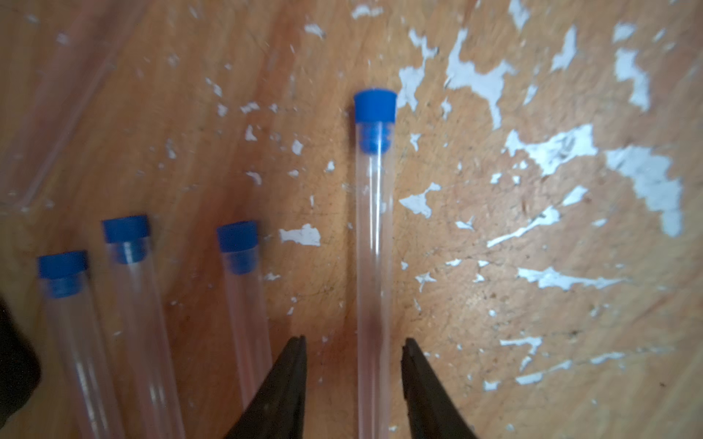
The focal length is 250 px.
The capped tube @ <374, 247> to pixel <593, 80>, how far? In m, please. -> 0.101
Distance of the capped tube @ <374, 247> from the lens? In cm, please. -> 10.9
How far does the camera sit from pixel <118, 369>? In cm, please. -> 13.7
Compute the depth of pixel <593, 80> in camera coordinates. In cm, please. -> 9.1
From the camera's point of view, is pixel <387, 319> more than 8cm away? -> Yep.
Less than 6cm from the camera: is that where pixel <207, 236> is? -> Nope.
